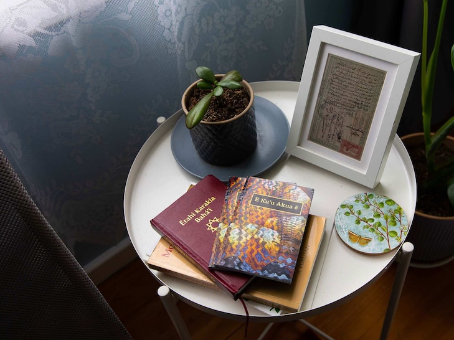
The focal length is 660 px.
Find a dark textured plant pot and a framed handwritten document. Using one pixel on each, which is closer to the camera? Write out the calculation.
Dark textured plant pot: pixel (437, 228), depth: about 125.8 cm
Framed handwritten document: pixel (350, 103), depth: about 98.7 cm
Comparison: 98.7 < 125.8
Answer: framed handwritten document
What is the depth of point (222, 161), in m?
1.051
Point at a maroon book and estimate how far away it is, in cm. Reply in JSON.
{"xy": [200, 231], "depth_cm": 94.3}
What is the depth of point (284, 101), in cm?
117.2
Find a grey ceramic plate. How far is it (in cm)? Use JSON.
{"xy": [248, 167], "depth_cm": 105.6}
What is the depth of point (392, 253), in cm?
93.9
